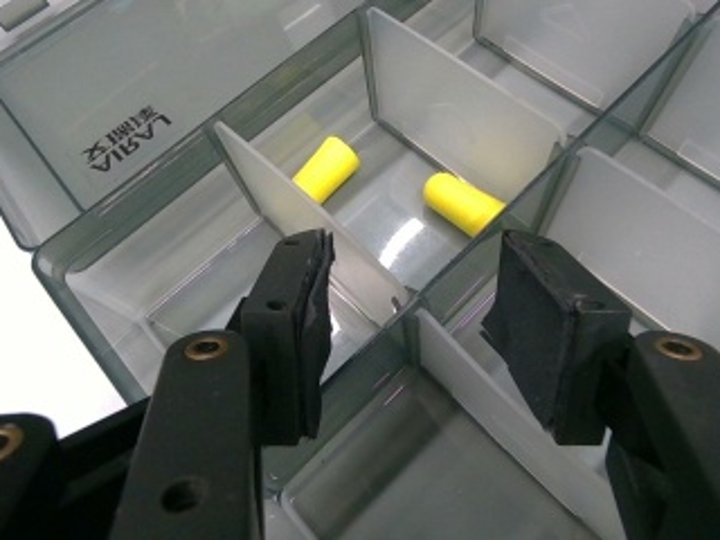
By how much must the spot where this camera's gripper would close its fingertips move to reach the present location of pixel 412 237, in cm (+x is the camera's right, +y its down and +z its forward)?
(0.1, -1.6, 2.9)

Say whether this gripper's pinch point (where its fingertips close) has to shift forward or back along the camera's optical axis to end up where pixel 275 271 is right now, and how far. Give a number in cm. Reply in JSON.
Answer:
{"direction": "back", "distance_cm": 4.0}

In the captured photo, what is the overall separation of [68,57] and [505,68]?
162 millimetres

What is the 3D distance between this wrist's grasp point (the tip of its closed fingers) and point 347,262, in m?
0.02

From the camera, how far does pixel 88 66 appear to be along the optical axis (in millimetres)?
184

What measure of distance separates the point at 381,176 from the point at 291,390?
0.10 m

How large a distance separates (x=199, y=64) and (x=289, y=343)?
15.2cm

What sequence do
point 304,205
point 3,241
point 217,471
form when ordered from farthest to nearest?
point 3,241 > point 304,205 > point 217,471

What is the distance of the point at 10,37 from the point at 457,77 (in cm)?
18.5

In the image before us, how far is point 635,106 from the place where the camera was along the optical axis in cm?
11.5

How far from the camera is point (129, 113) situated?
0.17m

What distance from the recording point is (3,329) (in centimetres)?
14.7

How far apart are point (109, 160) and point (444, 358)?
0.11 meters

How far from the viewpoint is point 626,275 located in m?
0.11

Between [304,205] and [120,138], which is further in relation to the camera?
[120,138]

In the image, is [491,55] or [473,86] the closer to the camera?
[473,86]

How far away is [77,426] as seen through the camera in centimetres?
13.2

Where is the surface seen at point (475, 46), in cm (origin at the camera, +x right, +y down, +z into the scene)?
(4.1, -7.9, 16.9)

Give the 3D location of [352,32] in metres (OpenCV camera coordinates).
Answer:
(-0.002, -0.061, 0.125)

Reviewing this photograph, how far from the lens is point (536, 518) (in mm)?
108

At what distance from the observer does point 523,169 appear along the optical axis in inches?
4.67

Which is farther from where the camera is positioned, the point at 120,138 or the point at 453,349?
the point at 120,138

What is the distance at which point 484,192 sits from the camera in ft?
0.46

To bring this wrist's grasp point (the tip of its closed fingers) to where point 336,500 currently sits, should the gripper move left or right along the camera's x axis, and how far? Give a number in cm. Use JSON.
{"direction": "left", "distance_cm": 2.0}

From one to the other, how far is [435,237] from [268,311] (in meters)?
0.09

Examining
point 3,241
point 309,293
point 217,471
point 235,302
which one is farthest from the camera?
point 3,241

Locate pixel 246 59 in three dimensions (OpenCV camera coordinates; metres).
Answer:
(-0.041, -0.076, 0.176)
